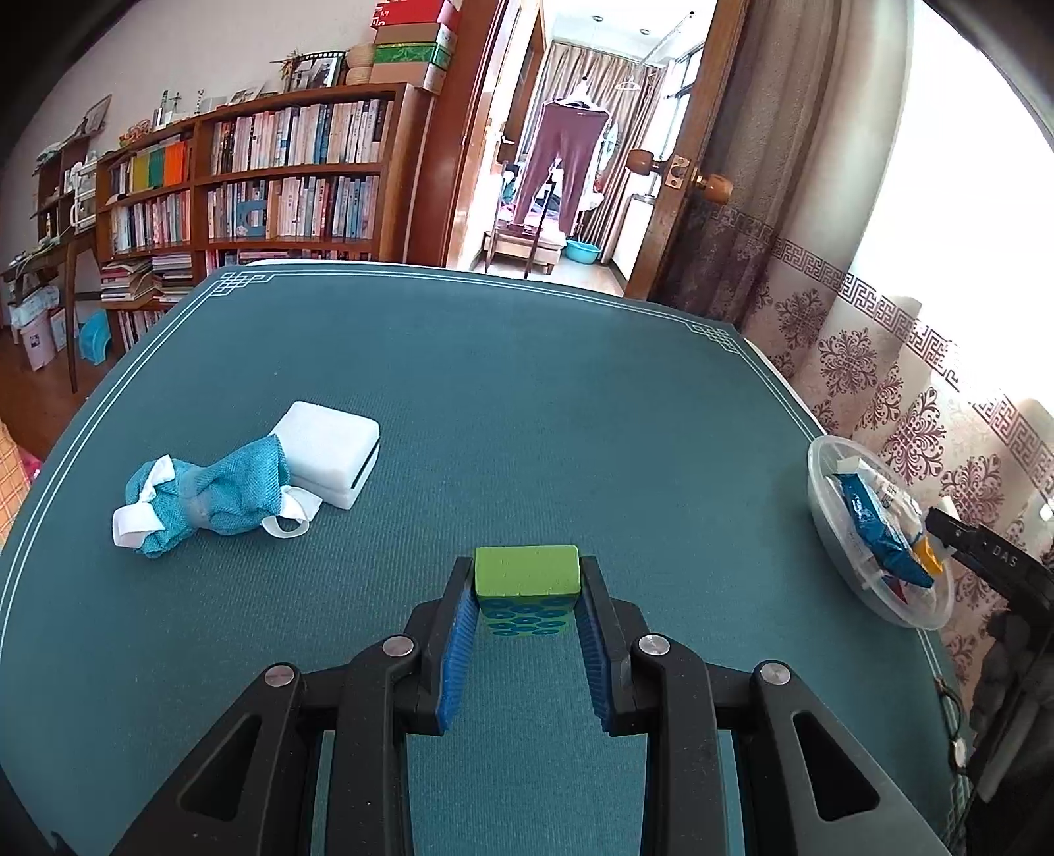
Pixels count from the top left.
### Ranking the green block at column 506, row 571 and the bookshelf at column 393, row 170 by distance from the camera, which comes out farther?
The bookshelf.

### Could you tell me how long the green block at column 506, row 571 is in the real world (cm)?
3 centimetres.

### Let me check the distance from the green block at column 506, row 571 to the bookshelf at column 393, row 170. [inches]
47 inches.

